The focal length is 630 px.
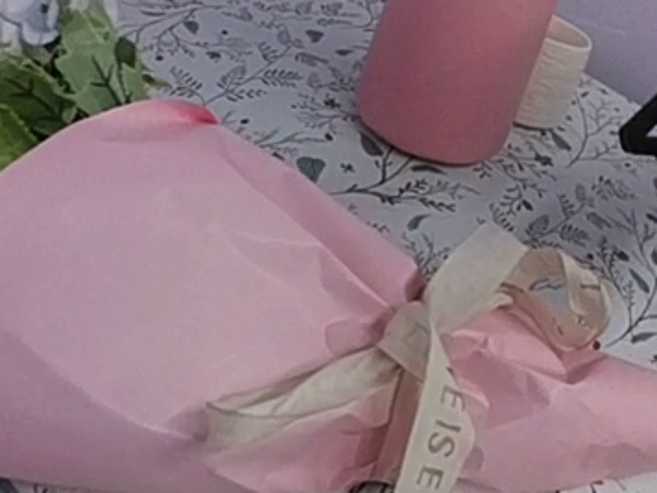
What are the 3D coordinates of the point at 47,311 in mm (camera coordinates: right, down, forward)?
(-93, 21, 194)

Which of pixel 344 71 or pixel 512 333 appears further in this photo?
pixel 344 71

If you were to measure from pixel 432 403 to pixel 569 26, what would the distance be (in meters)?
0.458

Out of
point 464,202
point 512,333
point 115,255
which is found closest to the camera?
point 115,255

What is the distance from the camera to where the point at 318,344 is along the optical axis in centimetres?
22.7

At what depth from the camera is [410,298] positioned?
0.258 metres

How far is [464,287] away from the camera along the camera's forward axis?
0.253m

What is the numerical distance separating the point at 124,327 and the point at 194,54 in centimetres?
36.1

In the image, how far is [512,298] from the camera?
0.272 m

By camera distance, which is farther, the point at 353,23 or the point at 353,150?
the point at 353,23

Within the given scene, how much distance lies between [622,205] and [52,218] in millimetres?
431

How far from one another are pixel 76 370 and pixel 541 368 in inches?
6.93

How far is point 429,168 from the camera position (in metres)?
0.448

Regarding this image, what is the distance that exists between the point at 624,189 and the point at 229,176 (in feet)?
1.240

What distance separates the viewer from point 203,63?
498 mm

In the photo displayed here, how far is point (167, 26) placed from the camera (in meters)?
0.537

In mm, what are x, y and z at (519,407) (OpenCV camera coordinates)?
(74, 63, 233)

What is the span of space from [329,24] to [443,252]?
0.332m

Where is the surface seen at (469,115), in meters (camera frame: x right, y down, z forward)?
(0.096, -0.090, 0.418)

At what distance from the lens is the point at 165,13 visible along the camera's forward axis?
21.95 inches

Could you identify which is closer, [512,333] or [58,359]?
[58,359]

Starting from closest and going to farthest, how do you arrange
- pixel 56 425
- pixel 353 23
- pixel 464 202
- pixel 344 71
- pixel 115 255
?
1. pixel 56 425
2. pixel 115 255
3. pixel 464 202
4. pixel 344 71
5. pixel 353 23

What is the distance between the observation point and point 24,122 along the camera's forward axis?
0.253 m
